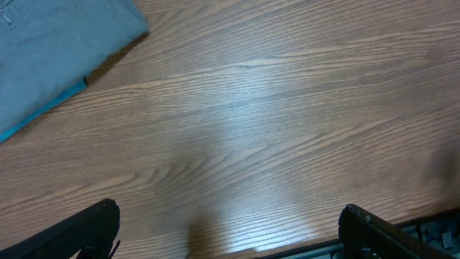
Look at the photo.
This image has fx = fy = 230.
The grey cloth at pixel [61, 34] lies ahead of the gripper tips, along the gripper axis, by 30.6 cm.
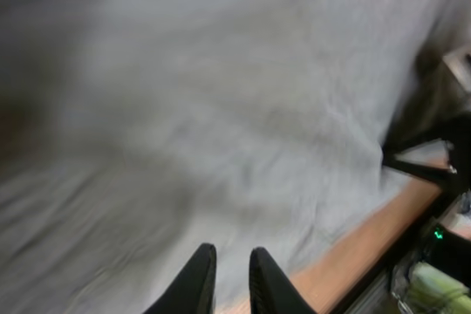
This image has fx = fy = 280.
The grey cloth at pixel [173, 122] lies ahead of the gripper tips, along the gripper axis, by 7.4 cm.
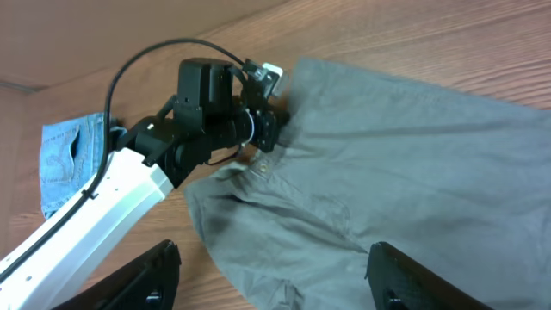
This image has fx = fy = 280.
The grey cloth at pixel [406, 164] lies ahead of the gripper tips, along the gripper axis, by 33.0 cm.
